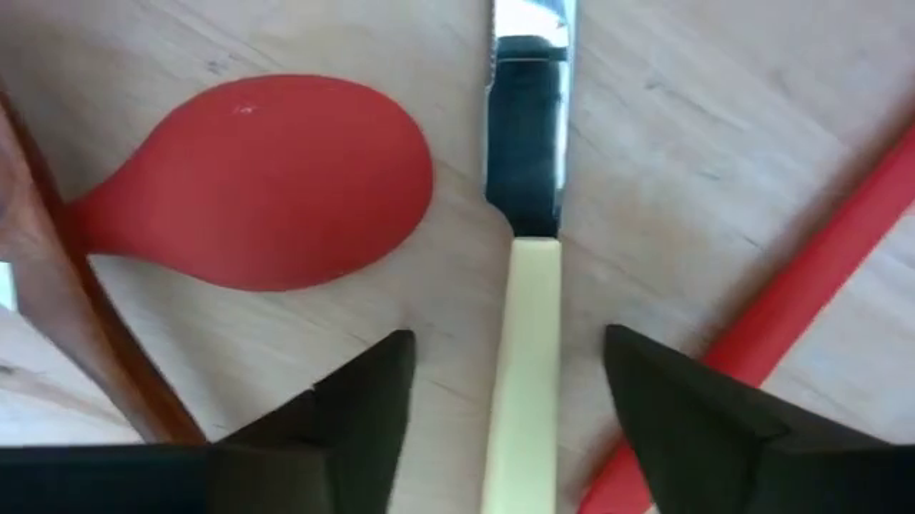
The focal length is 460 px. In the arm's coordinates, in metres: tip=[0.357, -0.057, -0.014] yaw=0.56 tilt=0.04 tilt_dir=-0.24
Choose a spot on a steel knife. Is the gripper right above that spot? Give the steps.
Steel knife: at (522, 271)
Spot straight below the gripper: (504, 342)
Offset right in the image: about 0.001 m
Offset up in the image: about 0.024 m
Image right, in the arm's axes = (cos(yaw), sin(yaw)) = (cos(0.56), sin(0.56)) = (0.847, 0.531)
Image up, in the arm's axes = (-sin(yaw), cos(yaw)) = (-0.531, 0.847)
Move = offset right * image right + offset up * image up = 0.001 * (0.847, 0.531) + 0.024 * (-0.531, 0.847) = (-0.012, 0.021) m
Target = tip + move = (0.357, -0.057) + (-0.012, 0.021) = (0.345, -0.036) m
Distance to move = sqrt((-0.012)^2 + 0.021^2) = 0.024 m
Lined up (within 0.02 m)? 0.024 >= 0.02, so no
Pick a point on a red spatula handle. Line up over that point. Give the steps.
Red spatula handle: at (801, 286)
Spot straight below the gripper: (504, 342)
Offset right in the image: about 0.060 m
Offset up in the image: about 0.018 m
Image right, in the arm's axes = (cos(yaw), sin(yaw)) = (cos(0.56), sin(0.56)) = (0.847, 0.531)
Image up, in the arm's axes = (-sin(yaw), cos(yaw)) = (-0.531, 0.847)
Move = offset right * image right + offset up * image up = 0.060 * (0.847, 0.531) + 0.018 * (-0.531, 0.847) = (0.041, 0.047) m
Target = tip + move = (0.357, -0.057) + (0.041, 0.047) = (0.398, -0.010) m
Distance to move = sqrt(0.041^2 + 0.047^2) = 0.062 m
Lined up before moving (within 0.02 m)? 0.062 >= 0.02, so no
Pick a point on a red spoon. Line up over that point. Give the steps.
Red spoon: at (265, 182)
Spot straight below the gripper: (504, 342)
Offset right in the image: about -0.045 m
Offset up in the image: about 0.041 m
Image right, in the arm's axes = (cos(yaw), sin(yaw)) = (cos(0.56), sin(0.56)) = (0.847, 0.531)
Image up, in the arm's axes = (-sin(yaw), cos(yaw)) = (-0.531, 0.847)
Move = offset right * image right + offset up * image up = -0.045 * (0.847, 0.531) + 0.041 * (-0.531, 0.847) = (-0.060, 0.011) m
Target = tip + move = (0.357, -0.057) + (-0.060, 0.011) = (0.297, -0.046) m
Distance to move = sqrt((-0.060)^2 + 0.011^2) = 0.061 m
Lined up before moving (within 0.02 m)? 0.061 >= 0.02, so no
